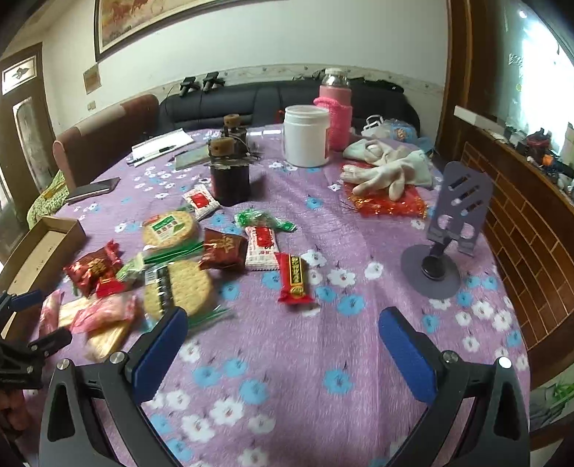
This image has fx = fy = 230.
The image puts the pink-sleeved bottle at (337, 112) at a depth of 16 inches.
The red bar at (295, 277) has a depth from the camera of 8 inches.
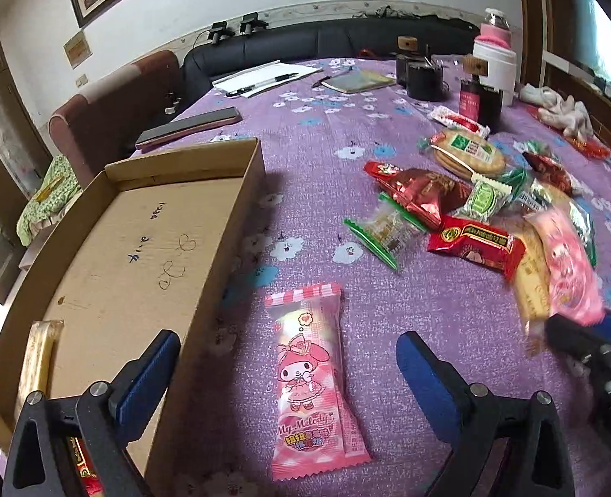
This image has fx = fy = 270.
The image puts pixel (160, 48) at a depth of 49 inches.
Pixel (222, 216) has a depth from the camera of 8 inches.
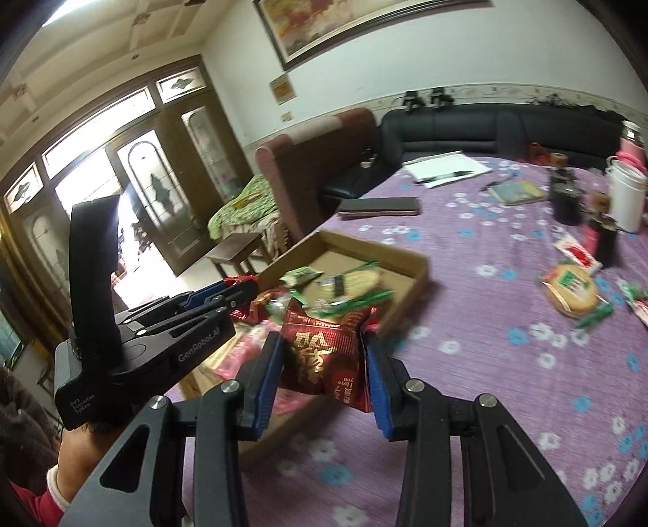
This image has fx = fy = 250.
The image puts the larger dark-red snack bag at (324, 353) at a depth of 4 inches.
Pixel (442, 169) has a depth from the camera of 21 inches.
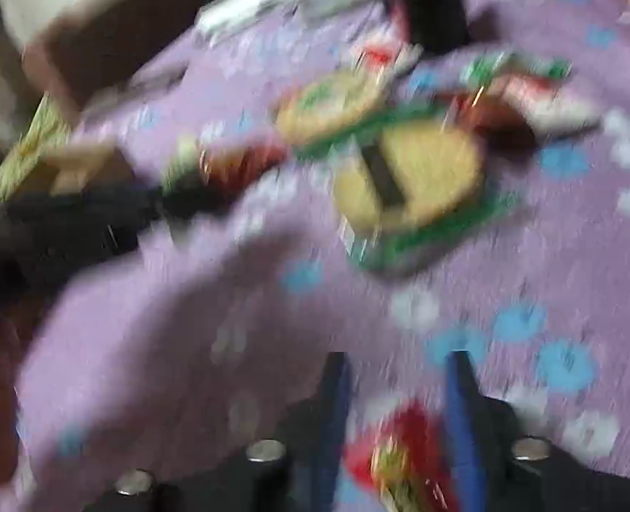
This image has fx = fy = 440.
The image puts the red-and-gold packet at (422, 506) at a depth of 4 inches.
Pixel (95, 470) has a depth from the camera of 7 inches.
